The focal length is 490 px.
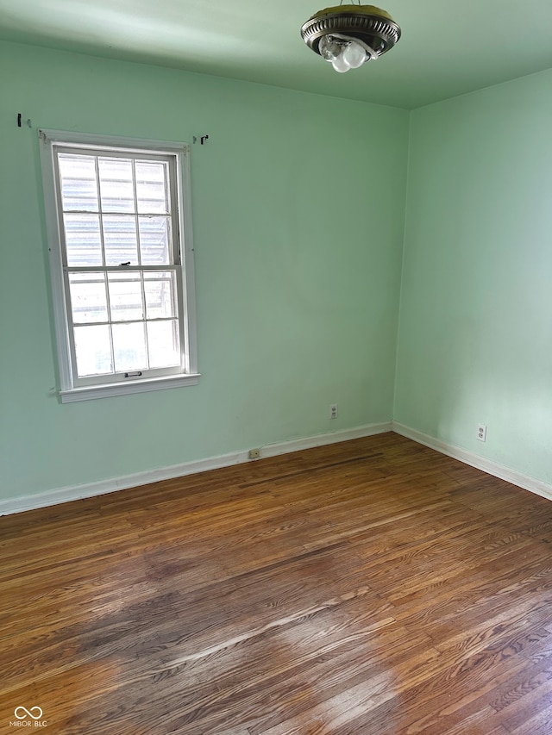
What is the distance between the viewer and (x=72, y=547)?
2660 millimetres

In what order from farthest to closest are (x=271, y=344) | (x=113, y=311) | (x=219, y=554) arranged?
(x=271, y=344) → (x=113, y=311) → (x=219, y=554)

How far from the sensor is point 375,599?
7.41 feet

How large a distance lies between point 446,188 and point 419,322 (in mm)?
1060

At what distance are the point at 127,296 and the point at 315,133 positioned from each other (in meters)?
1.81

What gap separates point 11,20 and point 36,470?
2416 mm

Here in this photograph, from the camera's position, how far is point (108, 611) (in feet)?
7.18

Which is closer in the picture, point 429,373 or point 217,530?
point 217,530

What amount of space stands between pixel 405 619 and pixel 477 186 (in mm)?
2862

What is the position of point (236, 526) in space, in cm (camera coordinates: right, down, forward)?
(-23, 94, 287)

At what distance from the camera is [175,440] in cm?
345

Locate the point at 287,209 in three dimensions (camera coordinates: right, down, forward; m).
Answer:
(0.08, -1.15, 3.55)

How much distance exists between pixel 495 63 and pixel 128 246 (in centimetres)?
244

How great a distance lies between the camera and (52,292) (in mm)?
2896

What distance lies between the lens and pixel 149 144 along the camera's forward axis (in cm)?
299

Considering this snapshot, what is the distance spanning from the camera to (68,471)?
3135 mm

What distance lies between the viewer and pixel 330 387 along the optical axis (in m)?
4.03

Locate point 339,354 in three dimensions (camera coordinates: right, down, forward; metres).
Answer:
(0.52, -0.11, 4.02)

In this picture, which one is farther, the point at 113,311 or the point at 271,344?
the point at 271,344

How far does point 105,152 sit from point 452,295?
2.62 metres

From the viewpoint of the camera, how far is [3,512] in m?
2.96

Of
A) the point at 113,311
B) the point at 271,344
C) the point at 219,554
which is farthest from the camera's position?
the point at 271,344
